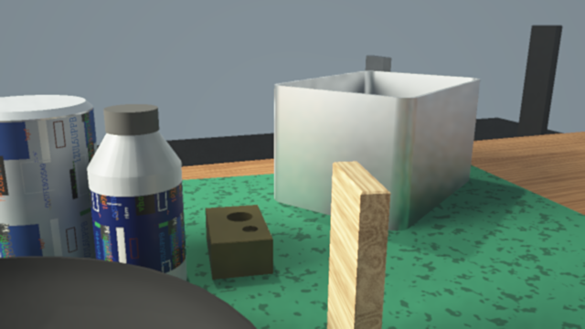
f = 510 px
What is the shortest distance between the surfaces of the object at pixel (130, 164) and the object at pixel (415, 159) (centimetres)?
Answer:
14.1 cm.
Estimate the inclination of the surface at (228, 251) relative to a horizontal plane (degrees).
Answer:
90°.
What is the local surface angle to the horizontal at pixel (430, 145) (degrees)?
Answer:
90°.
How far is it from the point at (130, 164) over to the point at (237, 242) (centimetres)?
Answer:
8.4 cm.
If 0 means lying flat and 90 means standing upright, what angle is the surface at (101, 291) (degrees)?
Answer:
56°.
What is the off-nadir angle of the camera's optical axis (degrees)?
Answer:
74°.
